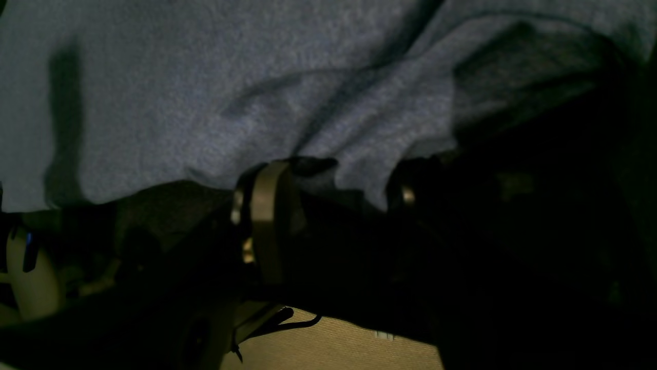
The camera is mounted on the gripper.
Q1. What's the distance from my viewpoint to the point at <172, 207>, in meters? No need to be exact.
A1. 0.19 m.

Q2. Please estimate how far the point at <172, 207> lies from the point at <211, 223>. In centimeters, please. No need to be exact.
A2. 14 cm.

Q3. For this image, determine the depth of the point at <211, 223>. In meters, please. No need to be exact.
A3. 0.07 m.

